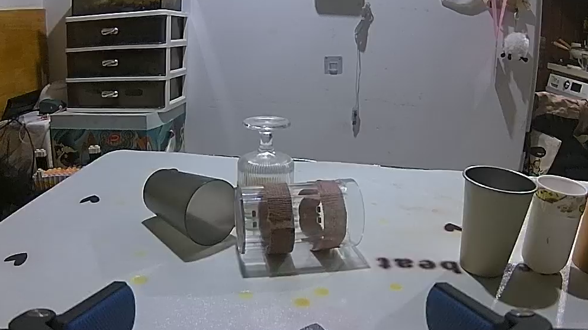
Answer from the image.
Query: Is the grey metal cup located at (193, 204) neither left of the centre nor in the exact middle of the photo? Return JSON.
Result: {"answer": "no"}
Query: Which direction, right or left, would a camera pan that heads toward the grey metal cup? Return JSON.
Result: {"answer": "left"}
